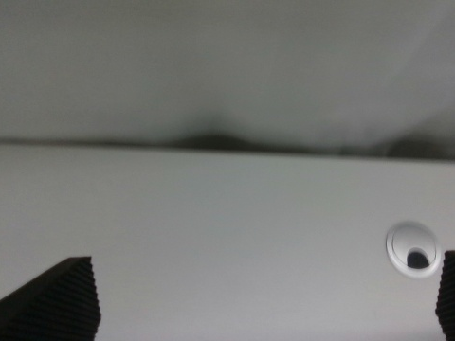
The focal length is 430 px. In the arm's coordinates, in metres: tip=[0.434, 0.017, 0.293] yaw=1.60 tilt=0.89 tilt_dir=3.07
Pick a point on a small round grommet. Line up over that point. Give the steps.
Small round grommet: pixel (413, 248)
Spot straight below the gripper: below the image
Gap right in the image ≈ 0.192 m
Gap up in the image ≈ 0.123 m
Image right, in the arm's axes = (cos(yaw), sin(yaw)) = (cos(1.60), sin(1.60)) = (-0.029, 1.000)
Image up, in the arm's axes = (-sin(yaw), cos(yaw)) = (-1.000, -0.029)
Move = gap right × image right + gap up × image up = 0.192 × (-0.029, 1.000) + 0.123 × (-1.000, -0.029) = (-0.129, 0.188) m
New position = tip + move = (0.434, 0.017) + (-0.129, 0.188) = (0.305, 0.205) m
Length of the move = √((-0.129)² + 0.188²) = 0.228 m
Already lined up (within 0.02 m)? 0.228 ≥ 0.02, so no
